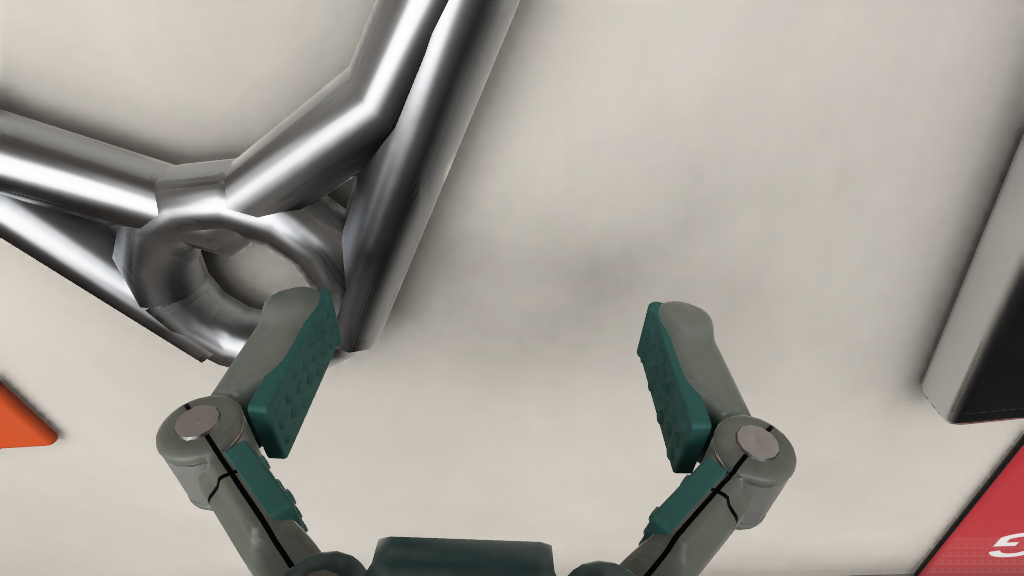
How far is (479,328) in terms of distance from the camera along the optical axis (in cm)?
16.8

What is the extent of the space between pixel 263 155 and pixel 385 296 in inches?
1.79

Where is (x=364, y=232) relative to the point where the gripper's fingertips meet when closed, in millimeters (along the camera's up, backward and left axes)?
(20, -4, 30)

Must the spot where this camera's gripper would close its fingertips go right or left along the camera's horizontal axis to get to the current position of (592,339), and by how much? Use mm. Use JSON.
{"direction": "right", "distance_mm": 32}

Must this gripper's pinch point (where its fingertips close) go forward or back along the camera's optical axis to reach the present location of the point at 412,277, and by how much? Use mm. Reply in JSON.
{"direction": "forward", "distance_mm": 36}

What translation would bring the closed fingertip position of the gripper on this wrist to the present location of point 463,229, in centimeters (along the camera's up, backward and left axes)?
(2.3, -2.5, 0.9)

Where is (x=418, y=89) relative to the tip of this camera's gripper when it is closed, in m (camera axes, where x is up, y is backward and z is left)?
(0.047, 0.017, 0.014)

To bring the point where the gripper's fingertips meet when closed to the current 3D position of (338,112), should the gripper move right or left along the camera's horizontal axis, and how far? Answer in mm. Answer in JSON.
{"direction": "left", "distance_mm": 31}

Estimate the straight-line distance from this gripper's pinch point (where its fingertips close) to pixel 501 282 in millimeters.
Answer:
37

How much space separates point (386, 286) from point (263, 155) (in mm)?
43

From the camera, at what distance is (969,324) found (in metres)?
0.149

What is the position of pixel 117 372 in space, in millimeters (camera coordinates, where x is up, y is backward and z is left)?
(-30, -185, 142)

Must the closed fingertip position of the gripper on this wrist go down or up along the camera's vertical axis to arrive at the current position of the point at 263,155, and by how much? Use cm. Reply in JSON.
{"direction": "up", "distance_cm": 3.7}

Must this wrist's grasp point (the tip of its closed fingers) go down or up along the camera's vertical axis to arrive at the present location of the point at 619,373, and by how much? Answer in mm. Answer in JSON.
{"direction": "down", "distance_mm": 23}

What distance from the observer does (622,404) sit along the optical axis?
0.190 metres

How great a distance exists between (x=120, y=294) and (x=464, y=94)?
108mm

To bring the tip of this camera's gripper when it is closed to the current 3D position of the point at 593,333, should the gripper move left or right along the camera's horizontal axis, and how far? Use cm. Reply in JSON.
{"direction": "right", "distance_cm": 3.2}

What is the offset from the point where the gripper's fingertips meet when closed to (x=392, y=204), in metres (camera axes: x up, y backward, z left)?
(0.026, 0.001, 0.022)

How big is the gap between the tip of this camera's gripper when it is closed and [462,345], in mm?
56

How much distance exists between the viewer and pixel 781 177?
133mm
